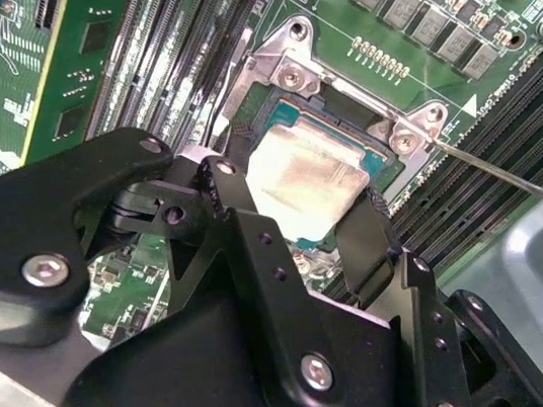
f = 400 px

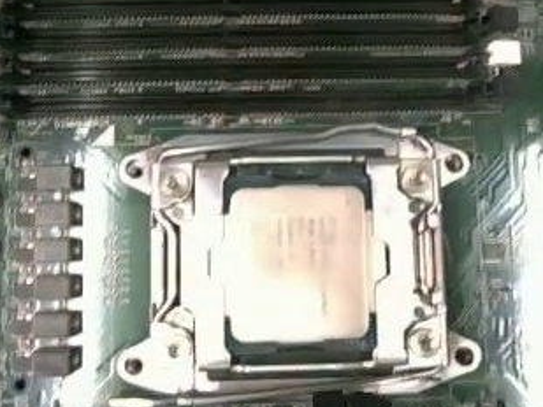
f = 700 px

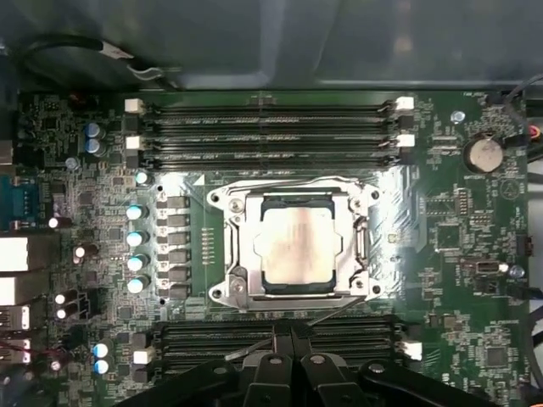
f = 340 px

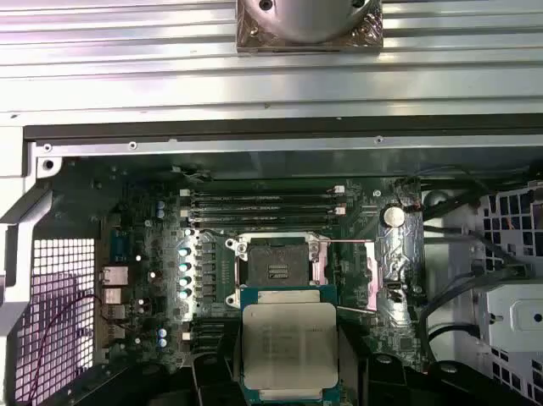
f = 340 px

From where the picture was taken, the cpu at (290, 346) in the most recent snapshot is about 6.0 in away.
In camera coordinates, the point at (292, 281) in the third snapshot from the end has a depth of 7.7 in.
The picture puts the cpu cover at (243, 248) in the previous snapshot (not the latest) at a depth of 7.6 in.
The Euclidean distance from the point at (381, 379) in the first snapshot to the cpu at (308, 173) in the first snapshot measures 3.2 in.
